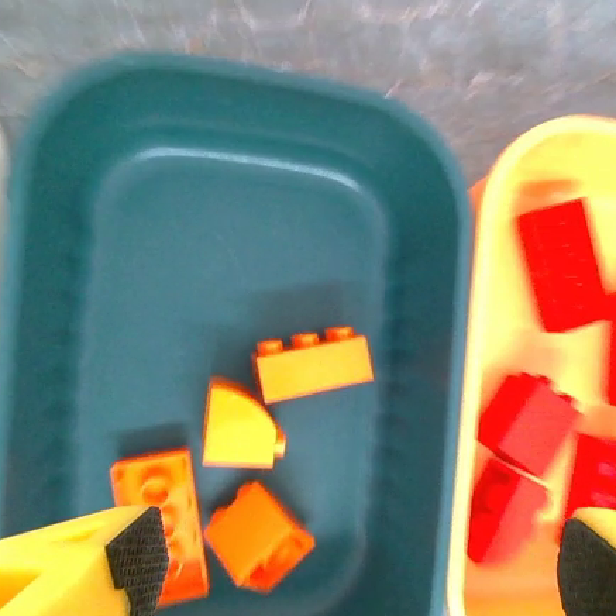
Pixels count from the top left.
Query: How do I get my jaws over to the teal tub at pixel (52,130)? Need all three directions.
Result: 105 mm left / 51 mm up / 124 mm forward
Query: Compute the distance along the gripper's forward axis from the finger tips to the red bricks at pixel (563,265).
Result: about 198 mm
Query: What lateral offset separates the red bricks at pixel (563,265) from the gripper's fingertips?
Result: 101 mm right
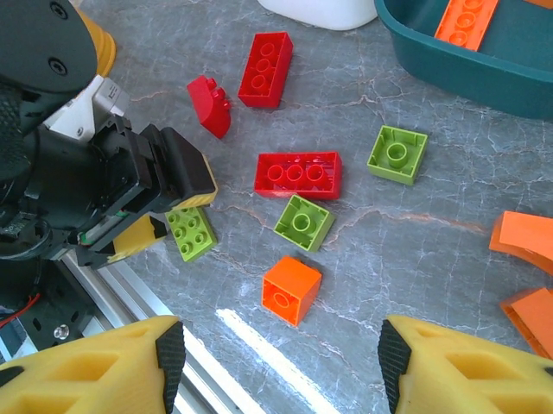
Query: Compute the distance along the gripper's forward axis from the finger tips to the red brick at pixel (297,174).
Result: about 179 mm
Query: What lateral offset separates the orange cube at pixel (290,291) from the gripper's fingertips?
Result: 7 mm right
